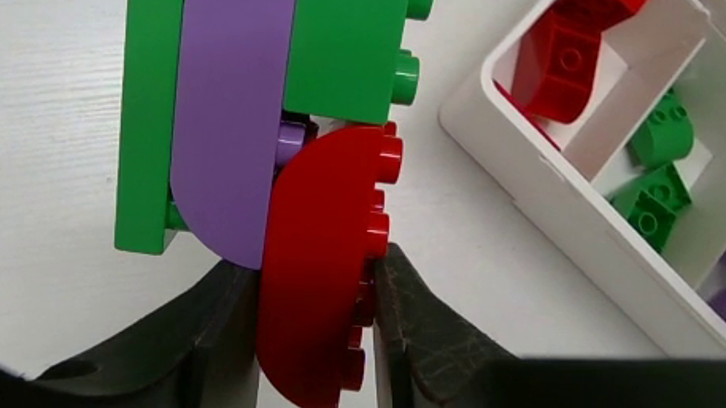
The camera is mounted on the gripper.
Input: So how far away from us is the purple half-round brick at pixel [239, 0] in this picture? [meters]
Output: 0.108 m
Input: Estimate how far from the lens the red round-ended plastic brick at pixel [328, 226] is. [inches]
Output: 4.7 in
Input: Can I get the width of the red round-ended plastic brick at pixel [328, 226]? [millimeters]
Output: 19 mm
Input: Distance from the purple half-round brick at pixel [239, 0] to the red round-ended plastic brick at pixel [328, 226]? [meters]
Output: 0.044 m
